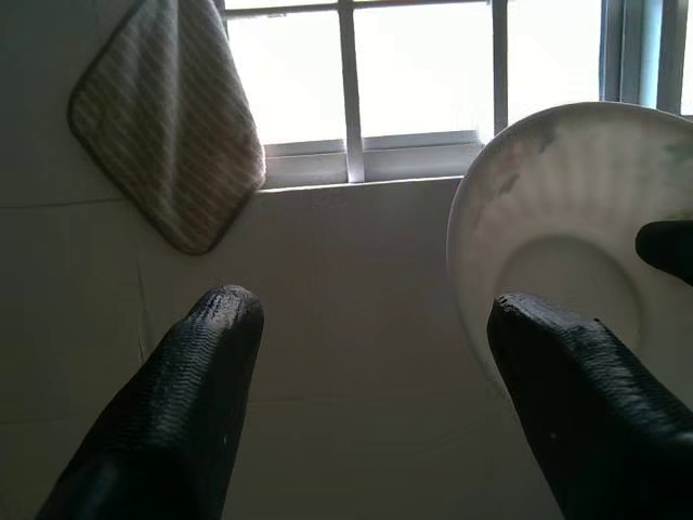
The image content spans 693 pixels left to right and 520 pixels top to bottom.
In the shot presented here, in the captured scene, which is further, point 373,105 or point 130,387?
point 373,105

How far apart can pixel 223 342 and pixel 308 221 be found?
0.393 meters

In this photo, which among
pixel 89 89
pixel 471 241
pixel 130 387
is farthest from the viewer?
pixel 89 89

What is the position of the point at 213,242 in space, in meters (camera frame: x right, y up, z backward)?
(-0.140, 0.018, -0.456)

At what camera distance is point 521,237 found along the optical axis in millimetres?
198

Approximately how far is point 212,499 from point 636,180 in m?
0.196

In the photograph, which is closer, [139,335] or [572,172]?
[572,172]

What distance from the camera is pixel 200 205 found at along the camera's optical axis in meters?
0.447

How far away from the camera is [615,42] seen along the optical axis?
1.737 feet

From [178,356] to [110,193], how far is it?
1.473 ft

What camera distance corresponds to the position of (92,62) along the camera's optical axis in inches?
16.49

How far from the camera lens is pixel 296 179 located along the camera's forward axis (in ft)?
1.748

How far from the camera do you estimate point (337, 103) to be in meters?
0.526

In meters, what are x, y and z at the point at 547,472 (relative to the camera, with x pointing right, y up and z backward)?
(0.034, -0.037, -0.076)

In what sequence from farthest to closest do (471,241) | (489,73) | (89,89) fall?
(489,73), (89,89), (471,241)

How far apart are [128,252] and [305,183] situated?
211 mm

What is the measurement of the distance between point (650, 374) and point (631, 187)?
0.150 metres

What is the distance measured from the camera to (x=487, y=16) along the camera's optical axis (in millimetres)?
501

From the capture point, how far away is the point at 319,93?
524mm

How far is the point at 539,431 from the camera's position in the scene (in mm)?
79

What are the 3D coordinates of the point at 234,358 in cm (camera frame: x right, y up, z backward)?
(-2.1, -1.8, -7.9)

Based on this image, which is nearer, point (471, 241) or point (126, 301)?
point (471, 241)

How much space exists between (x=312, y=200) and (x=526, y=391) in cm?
39.4
